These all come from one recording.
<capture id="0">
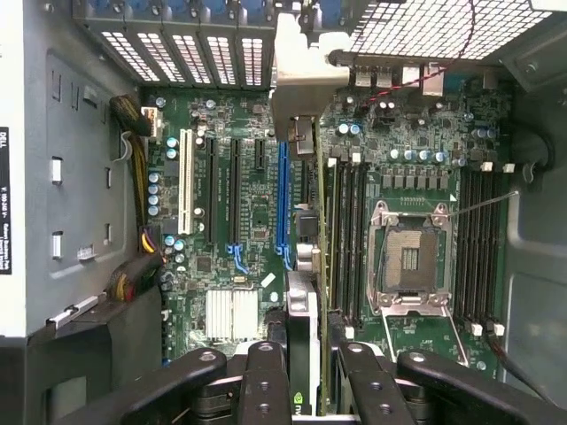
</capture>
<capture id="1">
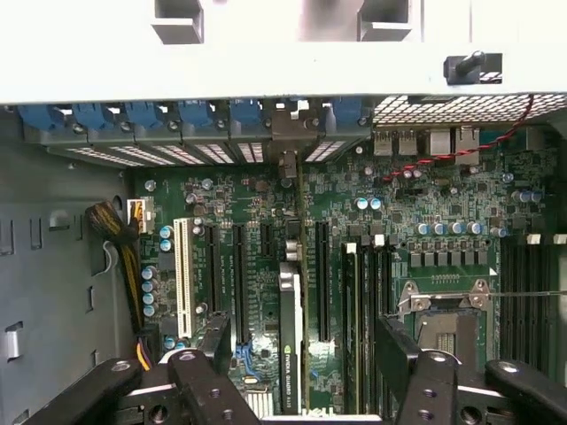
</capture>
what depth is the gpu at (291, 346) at 197mm.
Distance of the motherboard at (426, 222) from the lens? 266mm.
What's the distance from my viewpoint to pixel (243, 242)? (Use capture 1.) 258mm.
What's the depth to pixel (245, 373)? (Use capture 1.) 265mm.
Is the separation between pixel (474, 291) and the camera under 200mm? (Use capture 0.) Nope.
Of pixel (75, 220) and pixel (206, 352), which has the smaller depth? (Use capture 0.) Pixel (206, 352).
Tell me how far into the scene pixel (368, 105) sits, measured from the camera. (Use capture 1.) 153mm.
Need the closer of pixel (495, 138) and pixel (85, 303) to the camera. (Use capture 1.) Pixel (85, 303).
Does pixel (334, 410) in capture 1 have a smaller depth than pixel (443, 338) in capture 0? Yep.
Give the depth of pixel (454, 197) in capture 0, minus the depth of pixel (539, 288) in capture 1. 44mm.
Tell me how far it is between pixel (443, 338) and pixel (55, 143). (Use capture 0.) 335mm.
